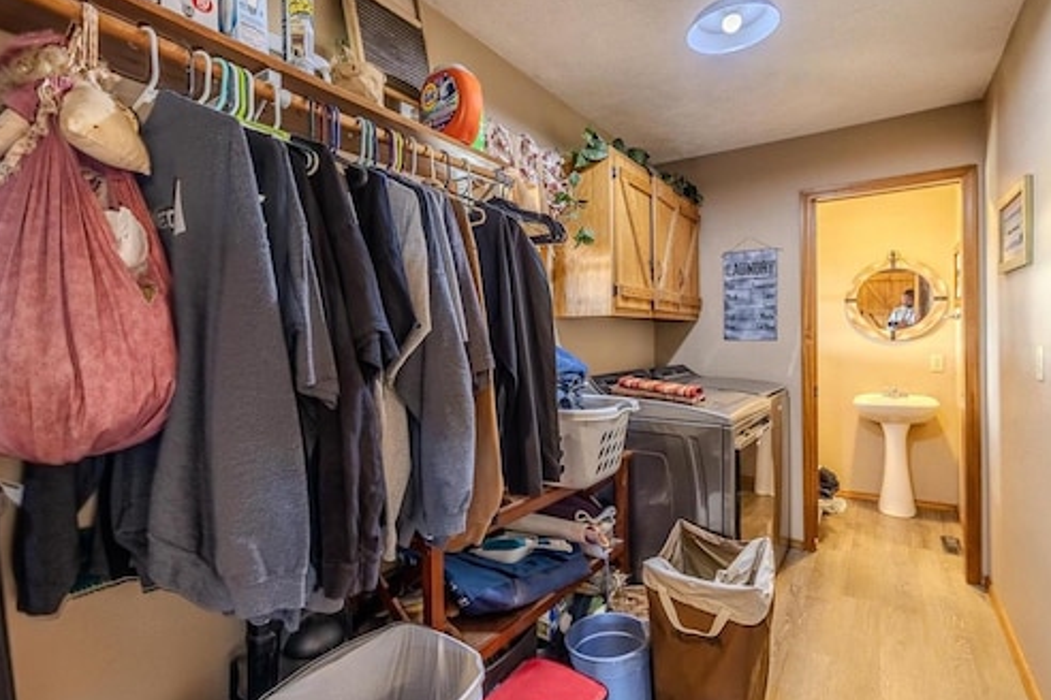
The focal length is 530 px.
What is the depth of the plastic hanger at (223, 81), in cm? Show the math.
Edge pixels: (221, 58), (221, 111)
Physical size ≈ 9.3 cm
Apparent size = 111 − 58 = 53 px
Depth = focal length × physical size ÷ apparent size = 530 × 9.3 ÷ 53 = 93.0 cm
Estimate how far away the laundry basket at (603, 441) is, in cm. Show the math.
Edge pixels: (589, 393), (589, 487)
Physical size ≈ 31.2 cm
Apparent size = 487 − 393 = 94 px
Depth = focal length × physical size ÷ apparent size = 530 × 31.2 ÷ 94 = 175.9 cm
